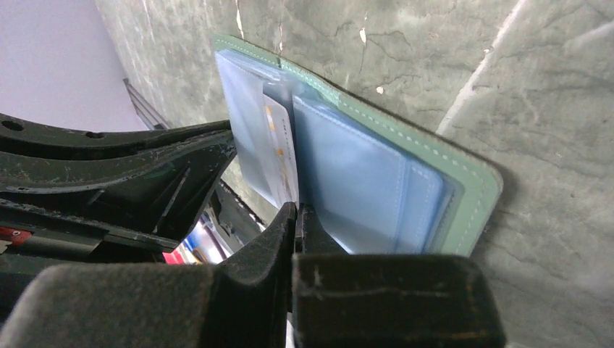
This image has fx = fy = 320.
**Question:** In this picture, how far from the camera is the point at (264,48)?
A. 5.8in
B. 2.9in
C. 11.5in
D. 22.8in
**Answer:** A.

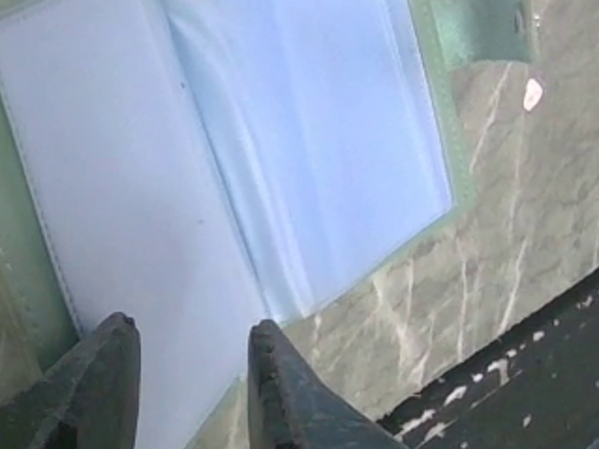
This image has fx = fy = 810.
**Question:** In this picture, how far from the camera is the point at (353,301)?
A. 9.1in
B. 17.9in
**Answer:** A.

